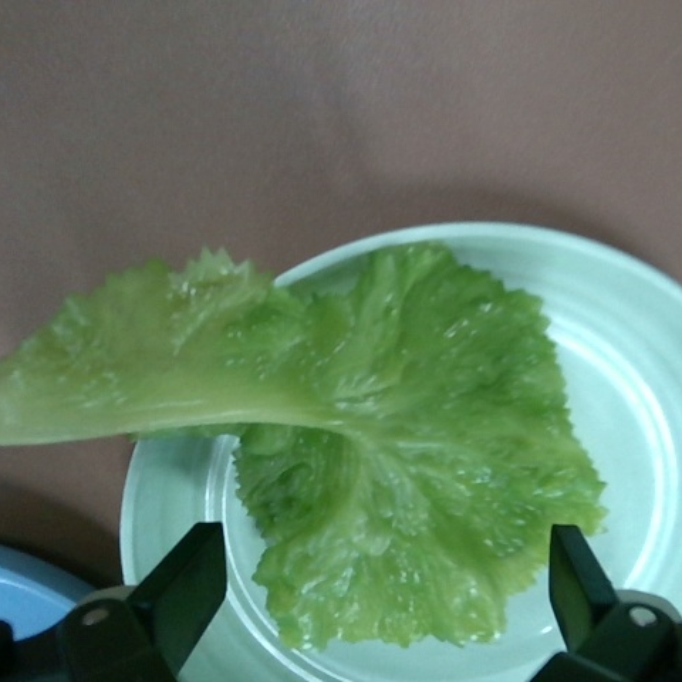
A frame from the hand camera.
Does the plate located at (x=675, y=415) lie on the left-hand or right-hand side of the gripper?
I'm going with right.

In the wrist camera, up or down from the end effector centerline, how far is the plate located at (x=675, y=415)?
4.0 cm up.

how far is the lettuce located at (x=409, y=458) away from the gripper tips
I'd put it at 3.9 cm.

What forward advance puts the fingertips level with the plate located at (x=675, y=415)?
The plate located at (x=675, y=415) is 1.1 cm ahead.

